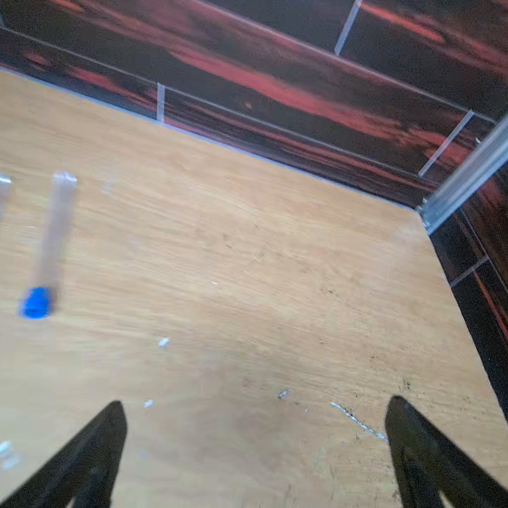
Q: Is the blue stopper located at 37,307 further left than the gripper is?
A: yes
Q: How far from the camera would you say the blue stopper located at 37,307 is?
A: ~22.0 cm
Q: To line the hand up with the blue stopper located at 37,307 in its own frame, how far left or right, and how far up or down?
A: 16.6 cm to the left and 4.7 cm down
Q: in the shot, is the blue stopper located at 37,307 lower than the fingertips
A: no
